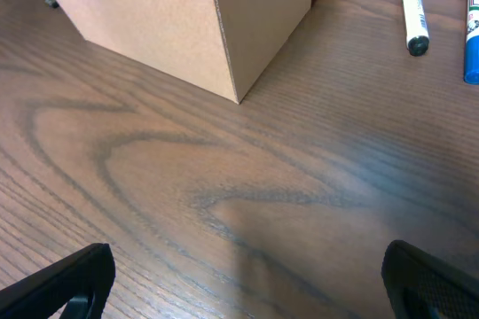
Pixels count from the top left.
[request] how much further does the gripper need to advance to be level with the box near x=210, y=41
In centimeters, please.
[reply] 13.5 centimeters along the approach axis.
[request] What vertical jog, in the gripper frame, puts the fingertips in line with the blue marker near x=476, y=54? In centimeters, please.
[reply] The gripper should go 5.3 centimeters up.
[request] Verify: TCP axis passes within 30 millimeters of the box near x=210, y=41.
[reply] no
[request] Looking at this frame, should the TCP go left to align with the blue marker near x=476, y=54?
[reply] no
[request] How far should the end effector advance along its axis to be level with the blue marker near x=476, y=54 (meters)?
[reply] 0.160 meters along the approach axis.
